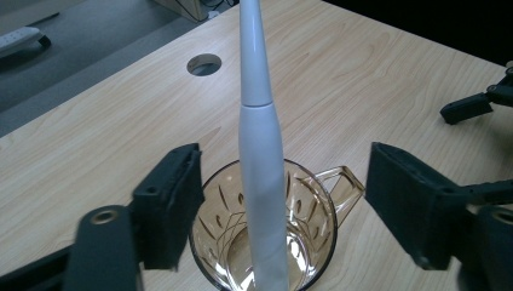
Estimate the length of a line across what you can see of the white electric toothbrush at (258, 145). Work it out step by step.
Real span ≈ 2.2 cm
Edges: (238, 147), (281, 144)
Span in pixels = √((281 - 238)² + (147 - 144)²) = 43 px
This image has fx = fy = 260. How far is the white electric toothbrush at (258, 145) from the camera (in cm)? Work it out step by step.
Distance = focal length · real span / span in pixels = 260 · 2.2 / 43 = 13.3 cm
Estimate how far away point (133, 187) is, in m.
0.262
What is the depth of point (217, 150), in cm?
28.3
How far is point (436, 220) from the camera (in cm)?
6.7
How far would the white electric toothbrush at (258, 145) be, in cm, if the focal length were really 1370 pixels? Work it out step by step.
Distance = focal length · real span / span in pixels = 1370 · 2.2 / 43 = 70.1 cm
